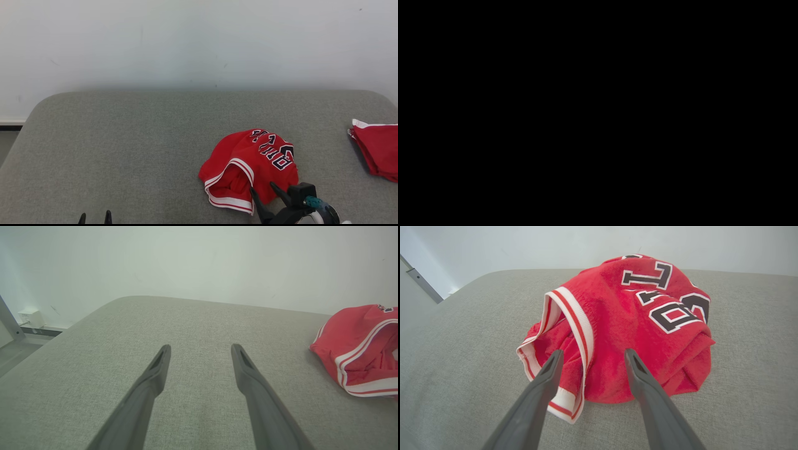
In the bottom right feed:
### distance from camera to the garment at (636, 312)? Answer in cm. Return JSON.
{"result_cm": 14.1}

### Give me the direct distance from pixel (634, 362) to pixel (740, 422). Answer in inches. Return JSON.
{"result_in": 5.3}

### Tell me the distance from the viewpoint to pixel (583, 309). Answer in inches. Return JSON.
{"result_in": 4.8}

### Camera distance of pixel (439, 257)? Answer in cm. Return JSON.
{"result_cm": 77.9}

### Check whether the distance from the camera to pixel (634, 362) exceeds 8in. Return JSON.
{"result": false}

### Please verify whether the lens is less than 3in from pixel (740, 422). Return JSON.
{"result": false}

